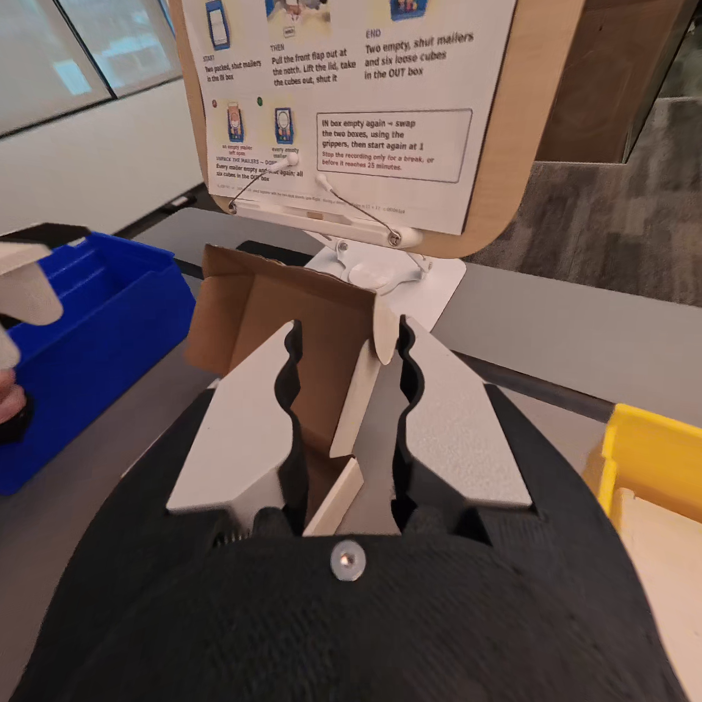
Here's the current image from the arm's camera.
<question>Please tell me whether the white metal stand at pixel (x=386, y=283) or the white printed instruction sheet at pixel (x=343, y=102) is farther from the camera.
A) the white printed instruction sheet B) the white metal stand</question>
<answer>B</answer>
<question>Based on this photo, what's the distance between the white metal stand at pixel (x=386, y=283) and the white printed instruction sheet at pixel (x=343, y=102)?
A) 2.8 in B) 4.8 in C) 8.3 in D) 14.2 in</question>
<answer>C</answer>
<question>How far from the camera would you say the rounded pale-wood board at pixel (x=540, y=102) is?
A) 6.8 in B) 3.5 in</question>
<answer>A</answer>
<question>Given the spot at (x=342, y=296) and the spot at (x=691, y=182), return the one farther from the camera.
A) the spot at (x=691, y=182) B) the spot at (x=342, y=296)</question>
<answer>A</answer>
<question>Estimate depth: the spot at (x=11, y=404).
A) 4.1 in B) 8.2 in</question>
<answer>B</answer>
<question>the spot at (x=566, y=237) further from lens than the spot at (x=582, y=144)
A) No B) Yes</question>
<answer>A</answer>
